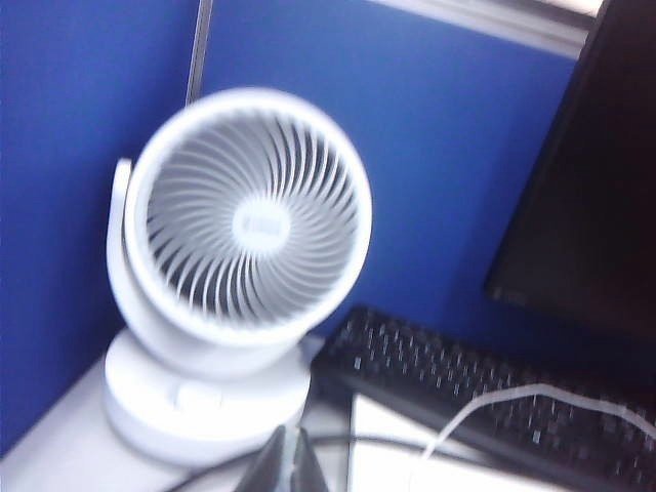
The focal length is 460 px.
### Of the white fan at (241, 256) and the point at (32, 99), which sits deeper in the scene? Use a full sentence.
Checking the white fan at (241, 256) against the point at (32, 99), the farther from the camera turns out to be the white fan at (241, 256).

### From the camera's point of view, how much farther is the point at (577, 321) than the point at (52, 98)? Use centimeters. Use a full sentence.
Seen from the camera, the point at (577, 321) lies further off than the point at (52, 98) by about 14.3 cm.

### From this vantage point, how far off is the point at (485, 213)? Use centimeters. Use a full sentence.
The distance from the camera to the point at (485, 213) comes out to 58.3 cm.

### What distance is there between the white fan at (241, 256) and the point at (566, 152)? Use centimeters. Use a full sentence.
Between the white fan at (241, 256) and the point at (566, 152), the distance is 29.9 cm.

